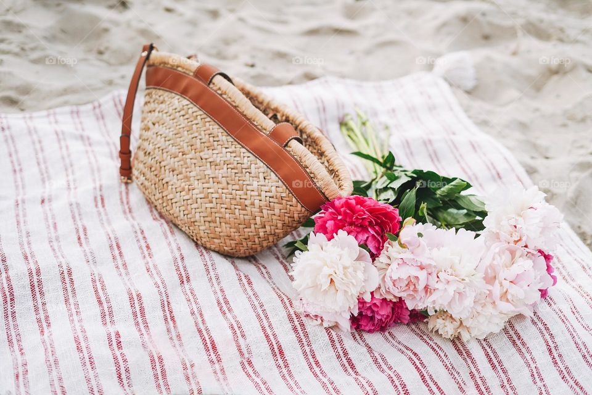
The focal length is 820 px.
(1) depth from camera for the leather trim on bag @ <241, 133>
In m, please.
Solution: about 1.27 m
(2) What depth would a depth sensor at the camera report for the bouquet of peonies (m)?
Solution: about 1.13 m
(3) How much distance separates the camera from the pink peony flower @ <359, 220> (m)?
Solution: about 1.15 m
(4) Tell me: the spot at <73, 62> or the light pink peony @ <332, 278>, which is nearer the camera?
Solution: the light pink peony @ <332, 278>
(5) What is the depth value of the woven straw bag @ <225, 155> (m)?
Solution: about 1.27 m
